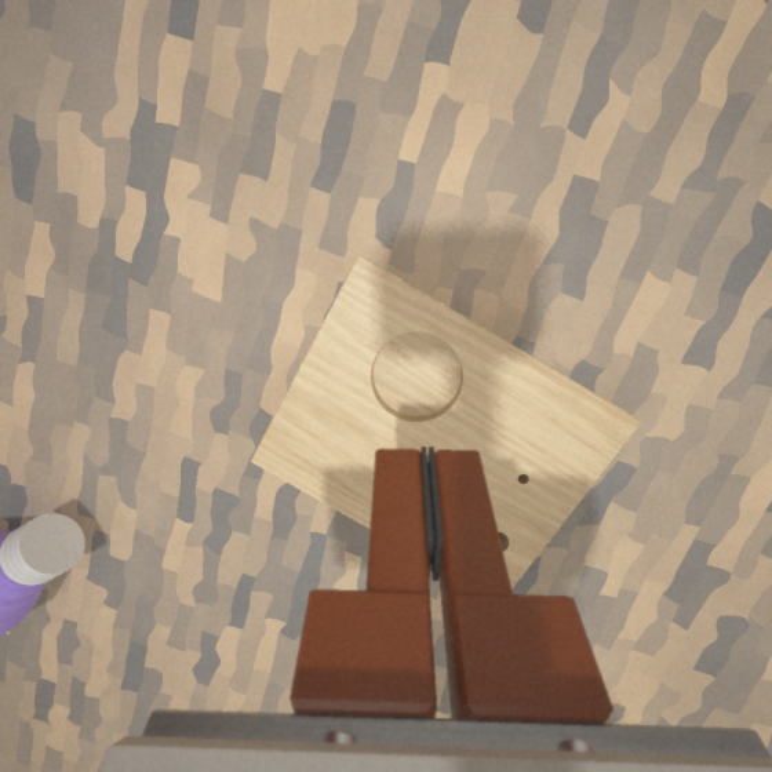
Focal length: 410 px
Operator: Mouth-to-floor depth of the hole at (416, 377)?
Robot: 9 millimeters
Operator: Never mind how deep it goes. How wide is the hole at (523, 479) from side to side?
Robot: 5 millimeters
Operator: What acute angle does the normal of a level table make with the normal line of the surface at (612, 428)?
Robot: 0°
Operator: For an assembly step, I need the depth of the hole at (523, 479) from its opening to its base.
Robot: 9 millimeters
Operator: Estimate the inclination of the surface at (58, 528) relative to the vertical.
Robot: 0°
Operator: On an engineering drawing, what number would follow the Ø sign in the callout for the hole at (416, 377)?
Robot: 40 millimeters
